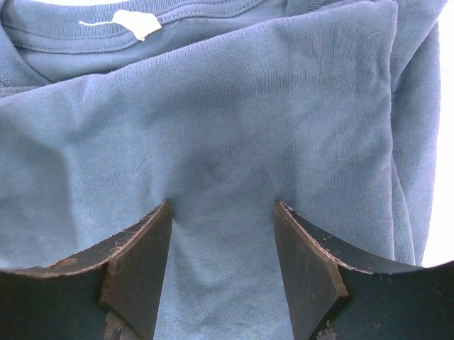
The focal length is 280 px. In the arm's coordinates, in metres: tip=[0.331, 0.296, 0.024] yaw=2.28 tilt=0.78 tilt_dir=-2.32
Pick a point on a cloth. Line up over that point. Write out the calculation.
Cloth: pixel (252, 103)
Spot straight below the gripper: (222, 209)
Error right in the image ≈ 0.016 m
Error up in the image ≈ 0.054 m
Image right, in the arm's axes = (cos(yaw), sin(yaw)) = (cos(2.28), sin(2.28)) = (-0.651, 0.759)
Image up, in the arm's axes = (-sin(yaw), cos(yaw)) = (-0.759, -0.651)
Move = error right × image right + error up × image up = 0.016 × (-0.651, 0.759) + 0.054 × (-0.759, -0.651) = (-0.051, -0.023) m
Target = tip + move = (0.331, 0.296) + (-0.051, -0.023) = (0.280, 0.273) m
Distance to move = √((-0.051)² + (-0.023)²) = 0.056 m
Lined up already (within 0.02 m)? 0.056 ≥ 0.02, so no
